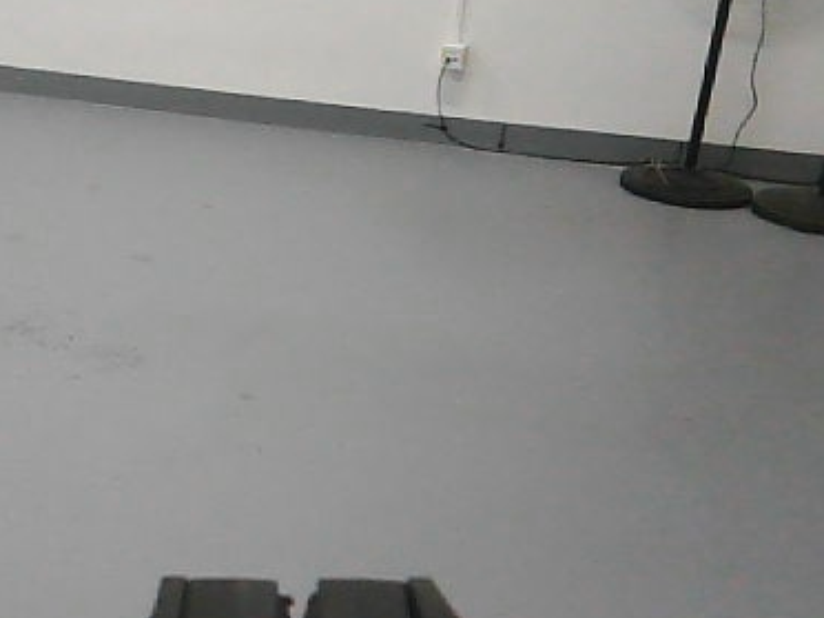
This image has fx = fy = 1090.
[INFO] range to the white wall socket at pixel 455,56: 362.0 centimetres
